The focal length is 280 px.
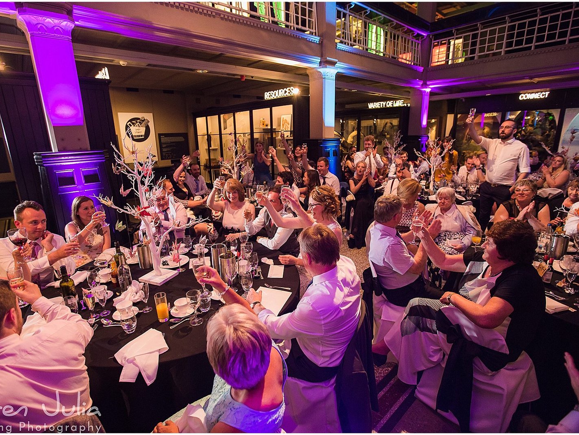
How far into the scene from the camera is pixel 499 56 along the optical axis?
8616 mm

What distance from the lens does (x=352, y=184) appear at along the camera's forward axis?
5.52 metres

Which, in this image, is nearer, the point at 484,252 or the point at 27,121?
the point at 484,252

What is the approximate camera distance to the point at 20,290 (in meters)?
1.61

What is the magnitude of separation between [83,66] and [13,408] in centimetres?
929

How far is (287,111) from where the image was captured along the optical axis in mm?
8963

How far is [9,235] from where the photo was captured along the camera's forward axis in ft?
6.96

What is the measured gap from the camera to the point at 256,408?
105 cm

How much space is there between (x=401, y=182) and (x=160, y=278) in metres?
2.79

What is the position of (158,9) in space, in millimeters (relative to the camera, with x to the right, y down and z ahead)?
(-2161, -3398, 4502)

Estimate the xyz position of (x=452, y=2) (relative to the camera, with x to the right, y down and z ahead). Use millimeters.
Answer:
(6327, -8350, 11104)

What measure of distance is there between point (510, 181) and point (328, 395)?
5271mm

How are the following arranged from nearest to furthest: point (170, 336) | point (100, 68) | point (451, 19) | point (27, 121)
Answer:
point (170, 336), point (27, 121), point (100, 68), point (451, 19)

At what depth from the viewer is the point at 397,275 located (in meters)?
2.40

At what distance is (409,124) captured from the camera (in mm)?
11163

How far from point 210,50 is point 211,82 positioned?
499cm

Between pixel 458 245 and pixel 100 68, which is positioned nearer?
pixel 458 245

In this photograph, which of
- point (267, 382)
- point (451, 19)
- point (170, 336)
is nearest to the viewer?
point (267, 382)

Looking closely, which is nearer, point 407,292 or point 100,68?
point 407,292

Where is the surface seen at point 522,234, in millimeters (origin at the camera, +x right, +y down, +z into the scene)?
(1347, 101, 1668)

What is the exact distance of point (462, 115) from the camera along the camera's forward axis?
1237 cm

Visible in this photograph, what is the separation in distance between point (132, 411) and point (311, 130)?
751 centimetres

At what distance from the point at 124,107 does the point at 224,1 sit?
23.8ft
